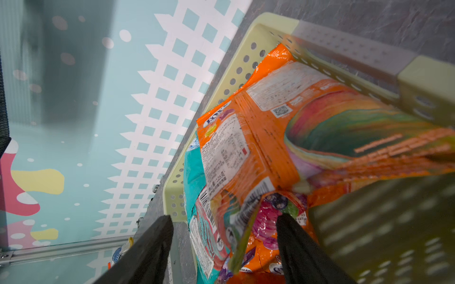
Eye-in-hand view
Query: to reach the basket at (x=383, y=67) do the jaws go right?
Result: yep
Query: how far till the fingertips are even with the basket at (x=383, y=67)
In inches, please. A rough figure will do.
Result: 1 in
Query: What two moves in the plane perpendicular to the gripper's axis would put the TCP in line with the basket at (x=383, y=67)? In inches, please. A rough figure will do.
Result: right 3 in and up 3 in
